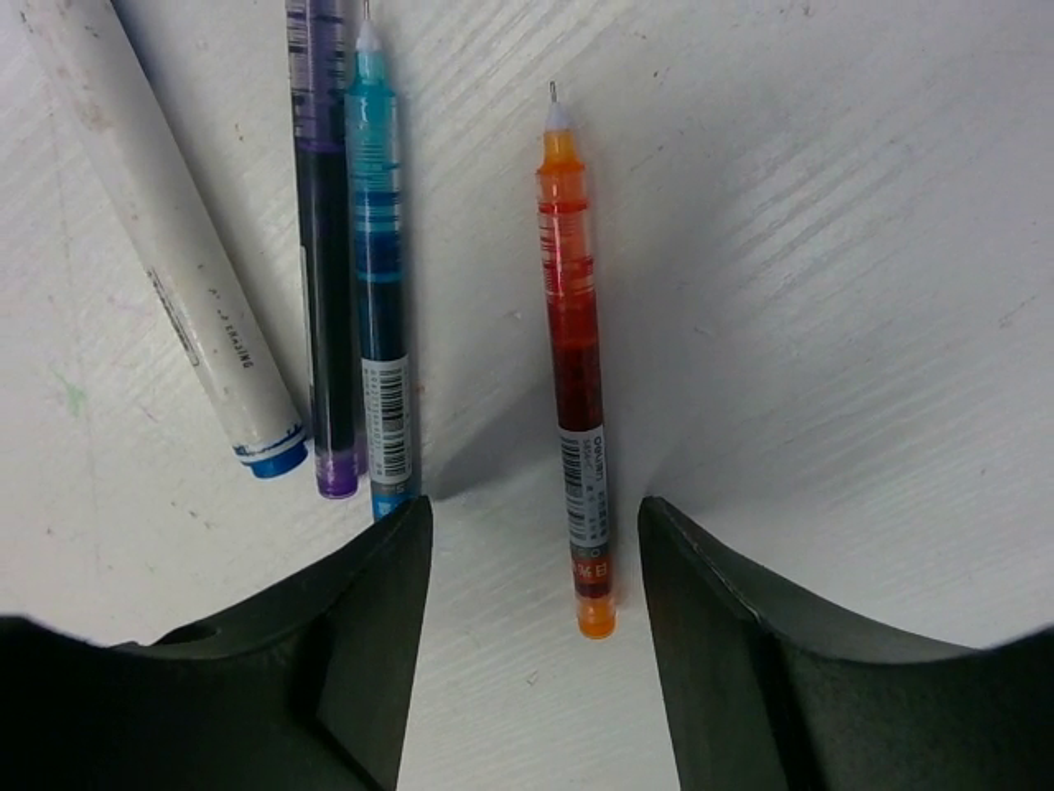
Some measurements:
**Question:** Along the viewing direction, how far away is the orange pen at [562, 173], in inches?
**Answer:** 4.5 inches

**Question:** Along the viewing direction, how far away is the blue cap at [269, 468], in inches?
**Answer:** 5.5 inches

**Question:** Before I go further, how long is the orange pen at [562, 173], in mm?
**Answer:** 123 millimetres

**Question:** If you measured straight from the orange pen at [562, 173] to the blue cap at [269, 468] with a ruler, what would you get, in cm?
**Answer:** 8.7 centimetres

